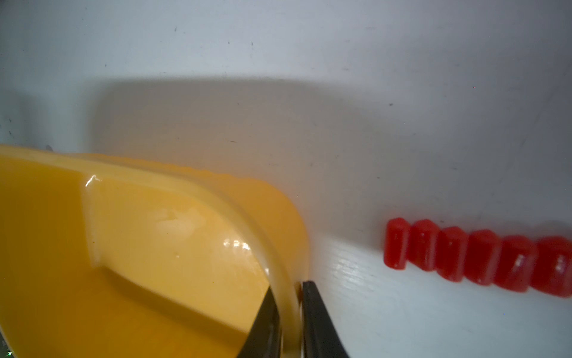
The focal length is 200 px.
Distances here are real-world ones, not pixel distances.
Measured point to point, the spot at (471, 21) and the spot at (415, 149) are 5.5 cm apart.
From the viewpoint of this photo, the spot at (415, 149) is 10.1 cm away.
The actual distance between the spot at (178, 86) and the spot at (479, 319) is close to 22.2 cm.
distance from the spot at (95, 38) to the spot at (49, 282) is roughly 19.4 cm
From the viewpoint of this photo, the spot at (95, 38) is 16.1 cm away.
